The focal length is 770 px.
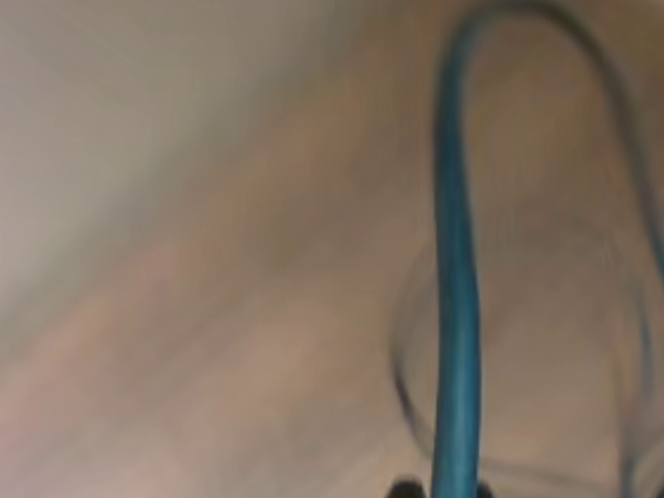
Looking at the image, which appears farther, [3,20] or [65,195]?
[65,195]

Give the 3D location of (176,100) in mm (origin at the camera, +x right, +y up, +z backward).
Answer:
(-107, 106, -565)

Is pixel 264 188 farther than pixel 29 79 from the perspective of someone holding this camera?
Yes

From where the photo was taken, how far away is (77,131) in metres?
0.533

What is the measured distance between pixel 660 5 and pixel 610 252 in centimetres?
19.7

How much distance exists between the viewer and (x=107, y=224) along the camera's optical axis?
59.5 cm

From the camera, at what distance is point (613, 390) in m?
0.427

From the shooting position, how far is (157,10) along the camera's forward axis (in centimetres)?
51.1

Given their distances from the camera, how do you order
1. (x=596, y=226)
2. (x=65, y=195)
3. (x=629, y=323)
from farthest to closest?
(x=65, y=195) > (x=596, y=226) > (x=629, y=323)

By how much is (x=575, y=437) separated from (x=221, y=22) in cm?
36.0

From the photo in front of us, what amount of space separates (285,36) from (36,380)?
308 millimetres

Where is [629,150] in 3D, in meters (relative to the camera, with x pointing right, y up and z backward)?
(0.197, 0.065, -0.485)

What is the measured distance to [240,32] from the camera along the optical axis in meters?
0.559

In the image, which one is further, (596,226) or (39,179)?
(39,179)

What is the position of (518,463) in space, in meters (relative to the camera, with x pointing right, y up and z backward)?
(0.107, -0.123, -0.431)

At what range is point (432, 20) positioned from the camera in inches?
23.43

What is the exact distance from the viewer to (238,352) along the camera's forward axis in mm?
534

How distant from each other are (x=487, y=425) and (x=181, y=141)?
1.006 feet

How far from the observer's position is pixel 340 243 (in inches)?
21.28

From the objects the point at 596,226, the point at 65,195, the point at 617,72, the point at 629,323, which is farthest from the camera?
the point at 65,195

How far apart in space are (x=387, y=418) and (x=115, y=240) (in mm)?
262

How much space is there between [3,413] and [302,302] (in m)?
0.233

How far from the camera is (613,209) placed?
47.3 cm
